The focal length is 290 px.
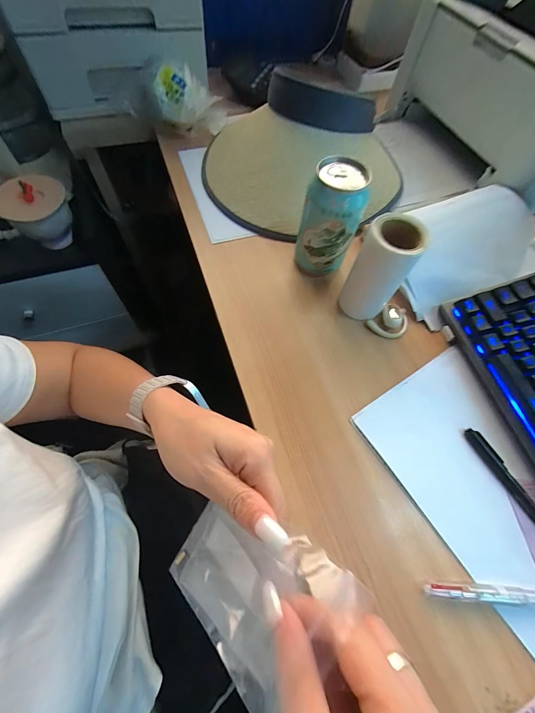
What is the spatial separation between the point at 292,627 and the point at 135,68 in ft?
2.212

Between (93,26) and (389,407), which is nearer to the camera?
(389,407)

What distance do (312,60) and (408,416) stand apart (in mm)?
777

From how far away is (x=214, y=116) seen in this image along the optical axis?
458 mm

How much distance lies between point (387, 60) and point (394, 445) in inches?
29.52

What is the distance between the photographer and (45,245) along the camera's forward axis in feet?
1.736

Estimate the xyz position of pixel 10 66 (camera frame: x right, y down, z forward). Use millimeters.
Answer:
(-412, -466, 461)

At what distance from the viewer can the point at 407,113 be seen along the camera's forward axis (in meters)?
0.538

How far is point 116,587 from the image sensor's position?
0.264 metres

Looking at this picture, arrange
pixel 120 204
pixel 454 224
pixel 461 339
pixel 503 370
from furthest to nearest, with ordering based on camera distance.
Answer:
pixel 120 204, pixel 454 224, pixel 461 339, pixel 503 370

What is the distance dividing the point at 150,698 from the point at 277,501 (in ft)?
0.919

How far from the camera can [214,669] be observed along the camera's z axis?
0.994ft

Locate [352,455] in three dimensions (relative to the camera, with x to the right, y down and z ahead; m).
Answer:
(0.083, 0.096, 0.280)

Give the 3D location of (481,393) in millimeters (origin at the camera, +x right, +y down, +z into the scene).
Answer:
(233, 40, 313)

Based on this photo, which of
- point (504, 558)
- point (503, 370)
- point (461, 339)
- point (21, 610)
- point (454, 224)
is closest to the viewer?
point (21, 610)

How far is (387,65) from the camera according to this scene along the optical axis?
1.864 feet

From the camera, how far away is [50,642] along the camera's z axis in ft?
0.600

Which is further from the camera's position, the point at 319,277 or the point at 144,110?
the point at 144,110

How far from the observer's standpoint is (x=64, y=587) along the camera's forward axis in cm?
20.1

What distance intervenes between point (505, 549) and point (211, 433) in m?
0.276

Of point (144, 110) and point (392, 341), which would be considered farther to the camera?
point (144, 110)

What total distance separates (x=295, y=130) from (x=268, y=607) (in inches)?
18.56

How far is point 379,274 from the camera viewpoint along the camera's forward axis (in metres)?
0.284
